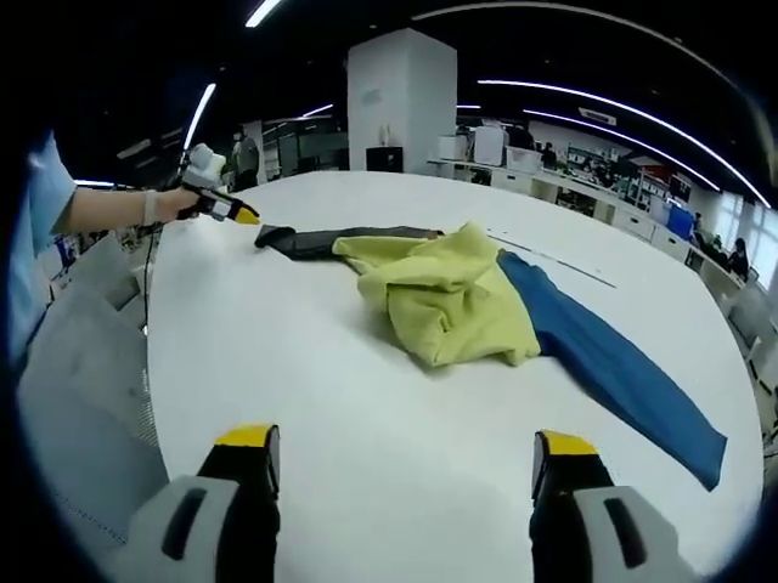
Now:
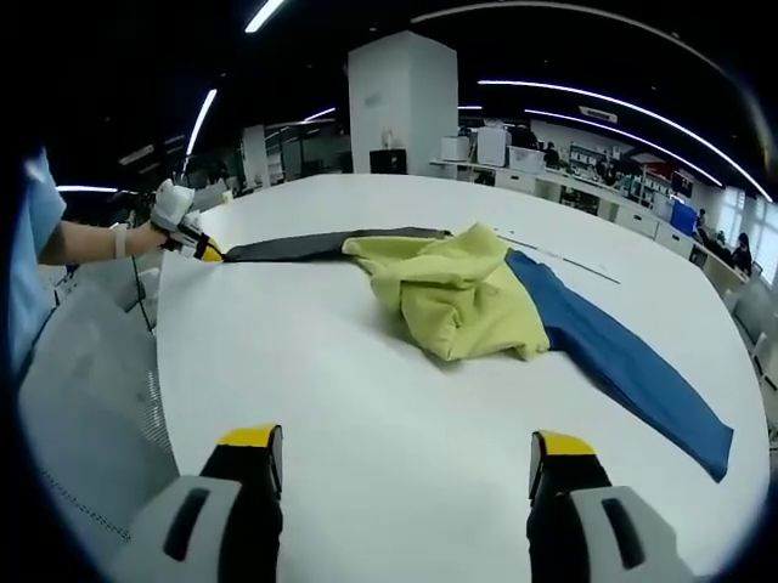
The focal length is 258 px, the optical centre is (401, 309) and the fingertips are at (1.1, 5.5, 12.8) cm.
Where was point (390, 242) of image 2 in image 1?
[380, 242]
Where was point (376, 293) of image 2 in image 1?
[363, 295]
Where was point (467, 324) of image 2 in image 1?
[455, 328]
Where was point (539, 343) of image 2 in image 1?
[529, 347]
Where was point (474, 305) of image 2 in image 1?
[464, 308]
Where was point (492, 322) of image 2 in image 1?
[482, 326]
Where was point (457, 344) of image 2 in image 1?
[445, 348]
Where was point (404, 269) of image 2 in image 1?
[392, 272]
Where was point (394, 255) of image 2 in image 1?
[384, 256]
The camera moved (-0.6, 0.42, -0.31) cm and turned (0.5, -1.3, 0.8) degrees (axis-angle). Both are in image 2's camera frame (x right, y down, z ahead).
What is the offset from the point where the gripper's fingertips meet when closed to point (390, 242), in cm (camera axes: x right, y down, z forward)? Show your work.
Match in image 1: (380, 242)
Lens distortion: small
Corrected for the turn = (380, 242) rotated by (-0.5, 1.3, -0.8) degrees = (385, 245)
Shift in x = 385 − 390 = -5 px, too small to triangulate
Depth ≈ 33.5 cm
Right of the camera ≈ -1.4 cm
Down from the camera ≈ -9.1 cm
Offset = (right, down, depth) − fingertips = (-1.4, -9.1, 33.5) − (1.1, 5.5, 12.8) = (-2.5, -14.6, 20.7) cm
Would the fingertips close on that exact spot? no
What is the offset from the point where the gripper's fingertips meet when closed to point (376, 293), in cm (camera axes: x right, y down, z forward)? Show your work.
Match in image 1: (363, 295)
Lens distortion: small
Corrected for the turn = (363, 295) rotated by (-0.5, 1.3, -0.8) degrees = (369, 298)
Shift in x = 369 − 376 = -7 px, too small to triangulate
Depth ≈ 23.3 cm
Right of the camera = (x − centre x) × depth / focal length = (376 − 401) × 23.3 / 258 = -2.3 cm
Down from the camera = (y − centre y) × depth / focal length = (293 − 309) × 23.3 / 258 = -1.4 cm
Offset = (right, down, depth) − fingertips = (-2.3, -1.4, 23.3) − (1.1, 5.5, 12.8) = (-3.4, -6.9, 10.5) cm
Would the fingertips close on that exact spot? no
